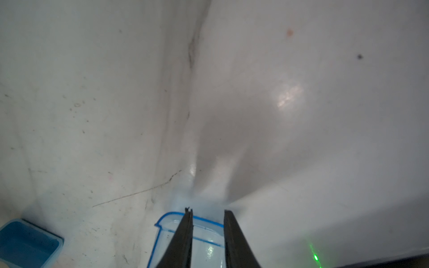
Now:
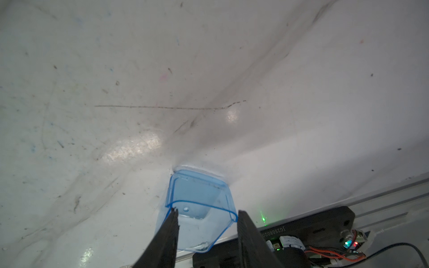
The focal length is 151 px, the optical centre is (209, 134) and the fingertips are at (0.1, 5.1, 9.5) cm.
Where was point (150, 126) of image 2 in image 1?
[127, 210]
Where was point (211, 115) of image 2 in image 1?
[161, 191]
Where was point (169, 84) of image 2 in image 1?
[117, 181]
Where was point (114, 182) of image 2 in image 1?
[135, 246]
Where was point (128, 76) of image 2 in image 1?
[93, 185]
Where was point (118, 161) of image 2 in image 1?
[127, 233]
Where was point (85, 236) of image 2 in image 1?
out of view
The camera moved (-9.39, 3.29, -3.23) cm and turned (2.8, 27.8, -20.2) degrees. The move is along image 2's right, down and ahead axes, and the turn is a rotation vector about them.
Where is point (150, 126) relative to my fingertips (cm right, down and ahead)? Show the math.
Same point in image 1: (127, 210)
Lens distortion: small
Corrected for the turn = (127, 210) rotated by (-2.8, -27.8, 20.2) degrees = (-72, 199)
Parallax in x = -72 − 150 = -222 px
Pixels from centre = -72 − 209 = -281 px
Depth = (focal length × move right − pixels from centre × move ahead) / parallax = (151 × (-9.39) − (-281) × (-3.23)) / (-222) = (-1417.89 − 907.63) / (-222) = -2325.52 / (-222) = 10.5 cm
Right of the camera = (x − centre x) × depth / focal length = (150 − 209) × 10.5 / 151 = -4.1 cm
Down from the camera = (y − centre y) × depth / focal length = (126 − 134) × 10.5 / 151 = -0.6 cm
Offset = (right, down, depth) − fingertips = (-4.1, -0.6, 10.5) − (0.1, 5.1, 9.5) = (-4.2, -5.7, 1.0) cm
Between the fingers? no
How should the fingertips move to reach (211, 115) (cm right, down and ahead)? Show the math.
Same point in image 1: (161, 191)
Lens distortion: small
Corrected for the turn = (161, 191) rotated by (-2.8, -27.8, 20.2) degrees = (24, 179)
Parallax in x = 24 − 211 = -187 px
Pixels from centre = 24 − 209 = -185 px
Depth = (focal length × move right − pixels from centre × move ahead) / parallax = (151 × (-9.39) − (-185) × (-3.23)) / (-187) = (-1417.89 − 597.55) / (-187) = -2015.44 / (-187) = 10.8 cm
Right of the camera ≈ 0.1 cm
Down from the camera ≈ -1.2 cm
Offset = (right, down, depth) − fingertips = (0.1, -1.2, 10.8) − (0.1, 5.1, 9.5) = (0.0, -6.3, 1.3) cm
Between the fingers? no
